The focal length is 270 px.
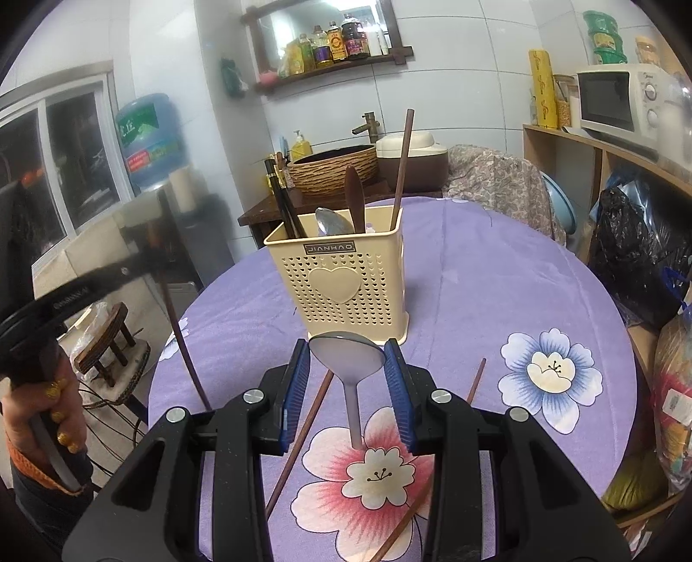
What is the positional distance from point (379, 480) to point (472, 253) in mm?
392

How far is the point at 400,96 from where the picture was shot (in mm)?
995

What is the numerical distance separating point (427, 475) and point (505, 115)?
137.0cm

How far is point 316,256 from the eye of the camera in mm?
266

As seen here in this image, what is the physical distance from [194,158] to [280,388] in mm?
1214

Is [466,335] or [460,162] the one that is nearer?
[466,335]

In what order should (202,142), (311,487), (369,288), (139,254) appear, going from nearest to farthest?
(139,254) < (311,487) < (369,288) < (202,142)

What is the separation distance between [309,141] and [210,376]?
3.982ft

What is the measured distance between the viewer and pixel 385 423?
0.773ft

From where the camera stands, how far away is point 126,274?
142mm

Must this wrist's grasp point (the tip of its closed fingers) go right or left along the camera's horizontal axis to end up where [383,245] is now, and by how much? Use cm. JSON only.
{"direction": "right", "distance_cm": 3.2}

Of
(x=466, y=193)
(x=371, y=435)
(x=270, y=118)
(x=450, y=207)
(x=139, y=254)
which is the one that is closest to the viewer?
(x=139, y=254)

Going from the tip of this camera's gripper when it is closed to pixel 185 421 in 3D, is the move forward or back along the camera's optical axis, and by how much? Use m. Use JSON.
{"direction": "back", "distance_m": 0.071}

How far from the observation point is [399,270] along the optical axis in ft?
0.858

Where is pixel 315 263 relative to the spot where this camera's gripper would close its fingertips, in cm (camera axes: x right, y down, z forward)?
(-3.3, -5.2, 14.4)

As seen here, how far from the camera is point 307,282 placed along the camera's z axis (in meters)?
0.291

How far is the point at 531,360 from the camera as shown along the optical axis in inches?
9.62

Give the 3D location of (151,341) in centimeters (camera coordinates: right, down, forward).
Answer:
(-93.9, 30.2, 99.8)

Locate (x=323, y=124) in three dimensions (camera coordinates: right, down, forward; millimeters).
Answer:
(-116, -757, 1148)

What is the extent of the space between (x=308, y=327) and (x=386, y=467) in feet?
0.673

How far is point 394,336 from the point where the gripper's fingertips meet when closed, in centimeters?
19.6

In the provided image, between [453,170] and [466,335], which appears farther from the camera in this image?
[453,170]

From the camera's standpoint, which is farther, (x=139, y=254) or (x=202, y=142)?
(x=202, y=142)

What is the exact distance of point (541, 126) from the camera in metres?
0.752

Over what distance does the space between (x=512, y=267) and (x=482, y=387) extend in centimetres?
23.4

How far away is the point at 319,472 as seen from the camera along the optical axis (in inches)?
7.95

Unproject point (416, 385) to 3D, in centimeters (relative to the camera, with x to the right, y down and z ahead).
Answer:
(2.3, 3.6, 8.2)
